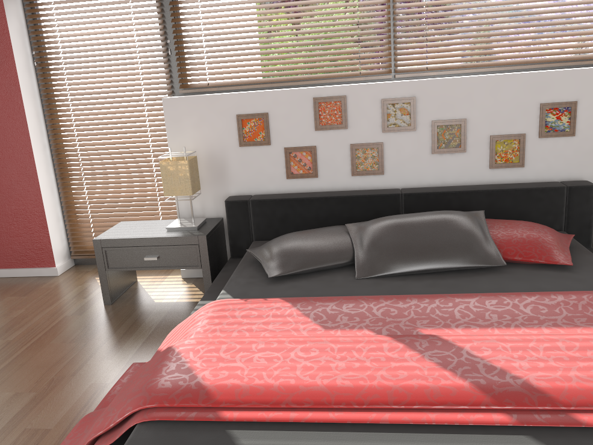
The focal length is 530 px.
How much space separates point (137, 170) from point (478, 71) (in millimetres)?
2383

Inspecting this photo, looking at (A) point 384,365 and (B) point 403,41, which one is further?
(B) point 403,41

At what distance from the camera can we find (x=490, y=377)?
1.61 metres

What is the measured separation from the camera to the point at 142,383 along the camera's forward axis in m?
1.77

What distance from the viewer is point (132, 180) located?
3.82 m

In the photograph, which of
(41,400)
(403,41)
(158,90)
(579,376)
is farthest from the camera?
(158,90)

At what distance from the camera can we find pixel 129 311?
10.4 feet

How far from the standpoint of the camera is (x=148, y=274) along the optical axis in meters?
3.76

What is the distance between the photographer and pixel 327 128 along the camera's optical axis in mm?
3266

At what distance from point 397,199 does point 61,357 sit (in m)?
2.01

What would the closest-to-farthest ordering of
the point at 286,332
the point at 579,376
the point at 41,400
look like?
the point at 579,376
the point at 286,332
the point at 41,400

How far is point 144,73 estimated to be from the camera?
3.59 metres

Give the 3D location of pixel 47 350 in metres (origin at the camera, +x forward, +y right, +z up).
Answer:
(2.76, -1.29, -0.66)

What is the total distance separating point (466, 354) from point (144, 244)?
2.04 meters

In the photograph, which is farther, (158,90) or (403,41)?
(158,90)

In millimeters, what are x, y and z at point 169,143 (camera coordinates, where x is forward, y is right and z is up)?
(3419, -815, 506)

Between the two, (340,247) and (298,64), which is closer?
(340,247)

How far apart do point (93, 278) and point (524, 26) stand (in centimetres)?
328

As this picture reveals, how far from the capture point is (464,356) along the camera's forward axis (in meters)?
1.73

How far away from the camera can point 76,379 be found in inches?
97.0

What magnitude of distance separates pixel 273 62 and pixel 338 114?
0.61 metres

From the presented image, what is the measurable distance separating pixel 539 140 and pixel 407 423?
7.44 ft

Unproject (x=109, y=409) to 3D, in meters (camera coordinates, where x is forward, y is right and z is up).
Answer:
(1.77, -0.62, -0.62)
